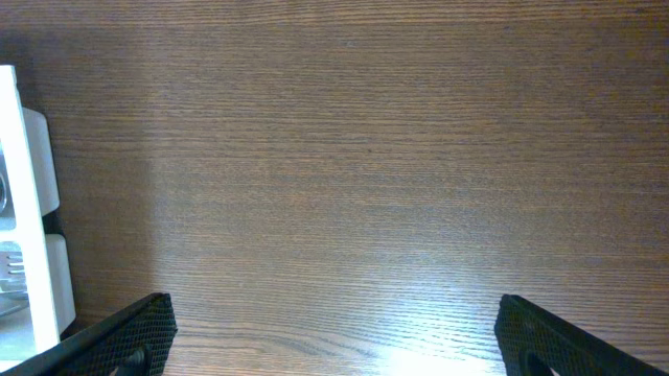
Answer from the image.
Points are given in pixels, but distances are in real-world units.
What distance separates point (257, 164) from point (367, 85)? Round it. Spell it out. eleven centimetres
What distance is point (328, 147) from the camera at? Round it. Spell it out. twenty-seven centimetres
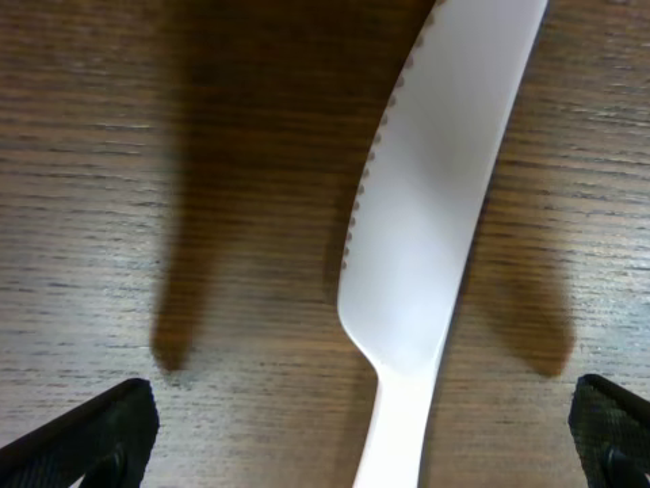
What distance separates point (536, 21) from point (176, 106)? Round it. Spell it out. six centimetres
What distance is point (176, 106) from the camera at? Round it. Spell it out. seven centimetres
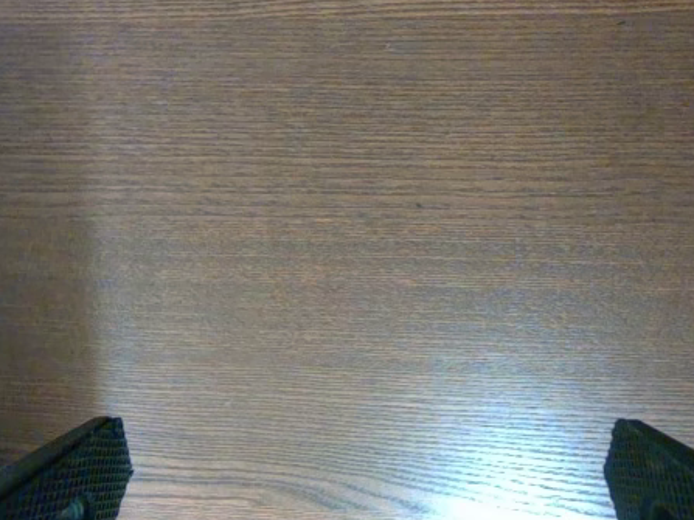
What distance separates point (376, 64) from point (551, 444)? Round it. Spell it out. twenty-three centimetres
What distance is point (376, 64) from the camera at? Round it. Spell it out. twenty-six centimetres
